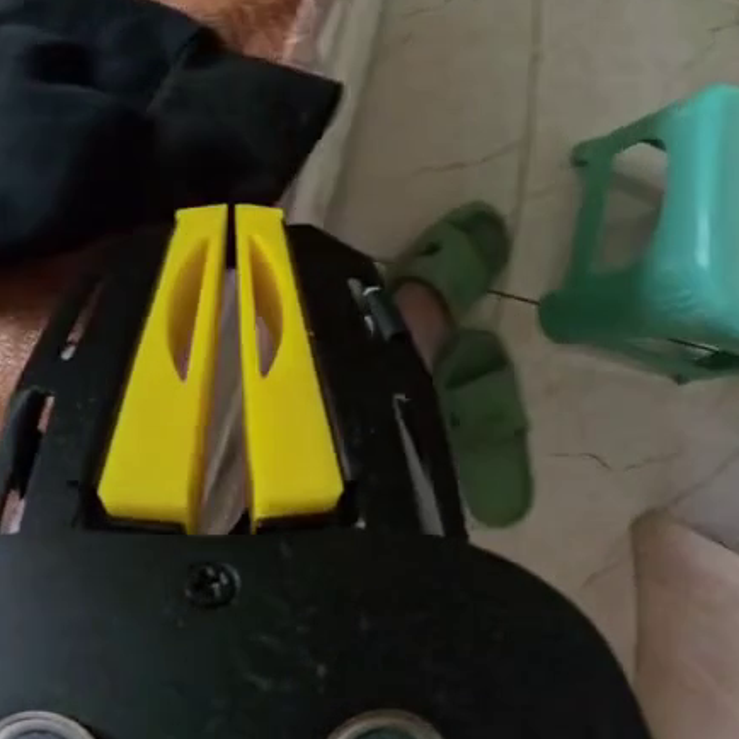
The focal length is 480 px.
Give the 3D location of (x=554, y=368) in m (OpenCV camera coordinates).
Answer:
(0.311, 0.011, 0.806)

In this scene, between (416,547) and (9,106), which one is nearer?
(416,547)

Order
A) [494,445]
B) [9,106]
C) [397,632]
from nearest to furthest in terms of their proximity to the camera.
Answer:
[397,632] < [9,106] < [494,445]

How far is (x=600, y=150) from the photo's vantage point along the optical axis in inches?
26.66

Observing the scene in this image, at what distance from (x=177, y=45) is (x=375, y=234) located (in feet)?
1.852

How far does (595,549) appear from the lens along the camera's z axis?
2.794ft

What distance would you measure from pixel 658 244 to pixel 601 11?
621 millimetres

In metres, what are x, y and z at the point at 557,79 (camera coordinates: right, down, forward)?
(0.378, -0.493, 0.751)

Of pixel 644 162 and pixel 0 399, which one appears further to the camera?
pixel 644 162

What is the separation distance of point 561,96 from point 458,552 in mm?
919

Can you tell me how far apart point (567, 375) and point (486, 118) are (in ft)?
1.491

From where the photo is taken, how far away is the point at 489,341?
73.5 centimetres

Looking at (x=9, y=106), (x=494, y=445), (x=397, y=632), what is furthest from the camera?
(x=494, y=445)

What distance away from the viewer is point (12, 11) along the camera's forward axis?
17.1 cm

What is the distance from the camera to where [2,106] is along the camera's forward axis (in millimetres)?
173

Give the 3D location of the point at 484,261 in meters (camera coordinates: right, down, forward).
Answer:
(0.174, -0.151, 0.702)

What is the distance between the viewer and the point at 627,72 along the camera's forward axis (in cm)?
76.6

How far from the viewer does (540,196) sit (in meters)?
0.764

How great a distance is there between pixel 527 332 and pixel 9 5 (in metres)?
0.798

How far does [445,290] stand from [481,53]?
453mm

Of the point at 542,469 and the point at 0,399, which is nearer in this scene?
the point at 0,399

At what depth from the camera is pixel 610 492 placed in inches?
33.26

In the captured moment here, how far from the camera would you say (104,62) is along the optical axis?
0.597 feet
